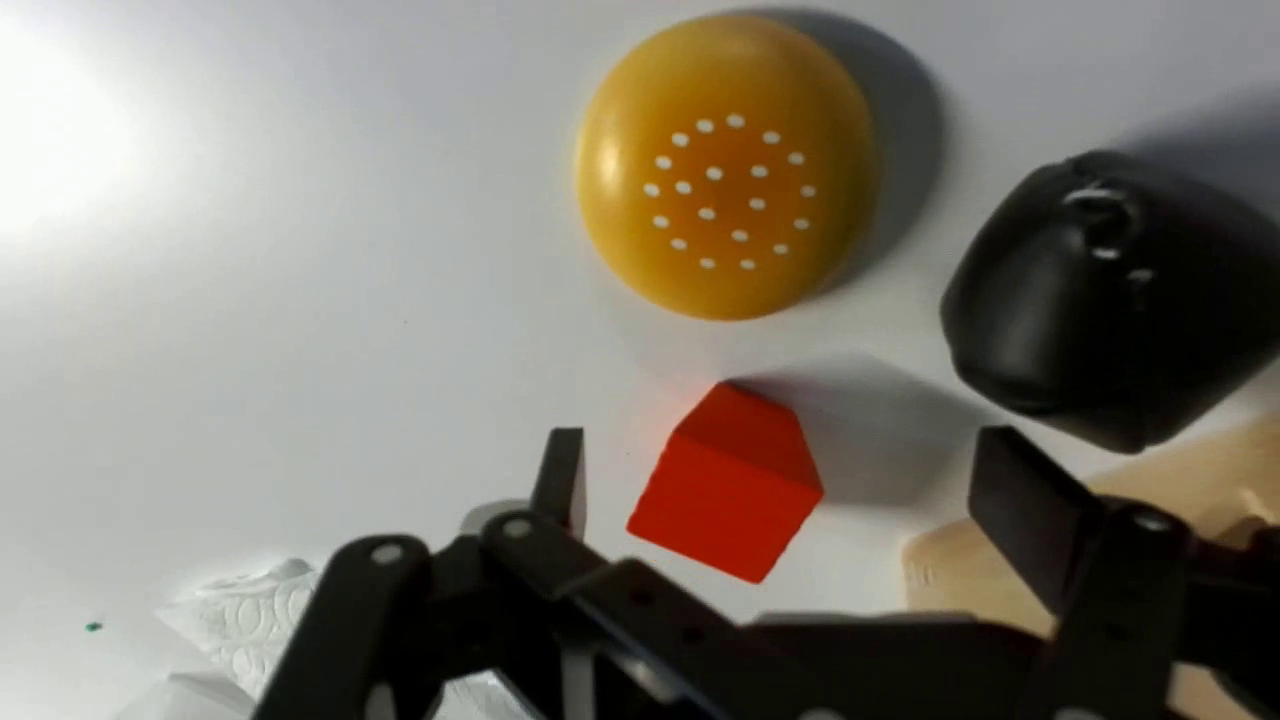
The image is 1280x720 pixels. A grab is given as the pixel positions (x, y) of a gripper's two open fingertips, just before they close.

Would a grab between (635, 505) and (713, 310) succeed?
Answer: Yes

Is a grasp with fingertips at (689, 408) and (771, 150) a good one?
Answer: No

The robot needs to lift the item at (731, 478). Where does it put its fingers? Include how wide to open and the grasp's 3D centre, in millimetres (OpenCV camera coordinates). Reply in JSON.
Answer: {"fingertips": [[630, 398], [830, 481]], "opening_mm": 62, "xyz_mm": [24, 21, 208]}

